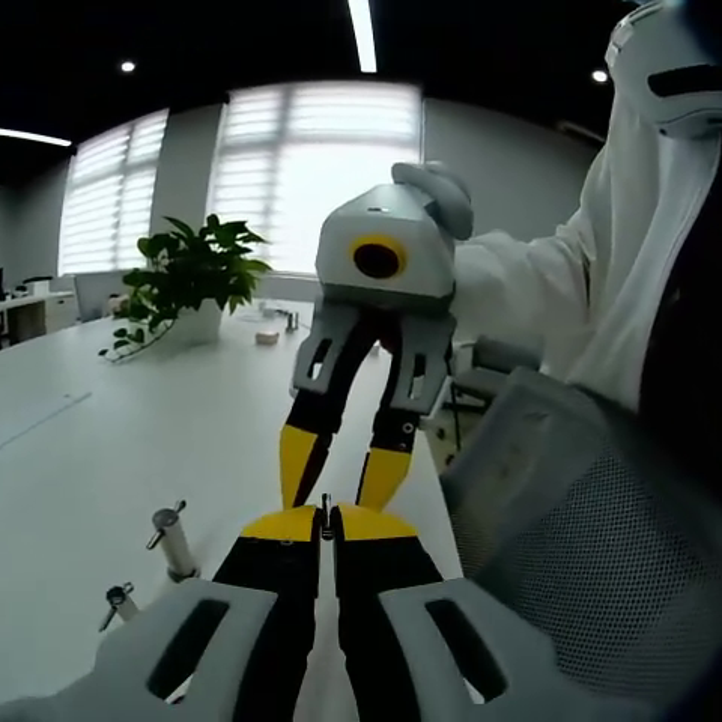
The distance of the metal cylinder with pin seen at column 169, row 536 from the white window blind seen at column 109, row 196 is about three hundred seventy-five centimetres.
